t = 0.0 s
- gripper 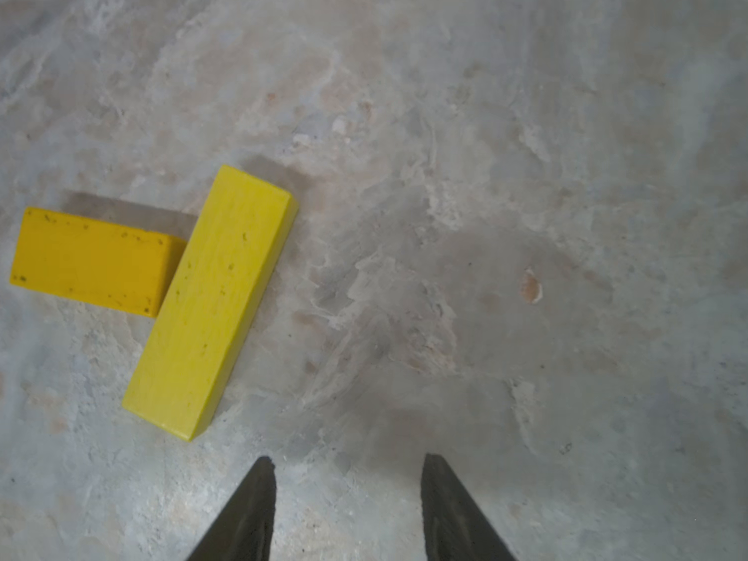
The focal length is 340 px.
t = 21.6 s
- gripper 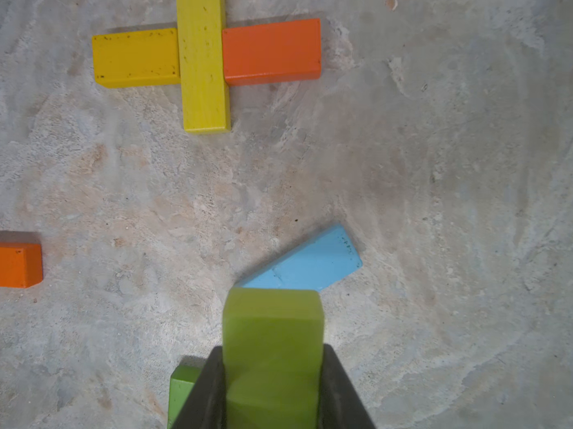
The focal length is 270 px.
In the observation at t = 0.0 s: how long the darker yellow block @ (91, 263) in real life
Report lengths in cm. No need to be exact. The true length of the darker yellow block @ (91, 263), not its pixel size, is 6 centimetres.
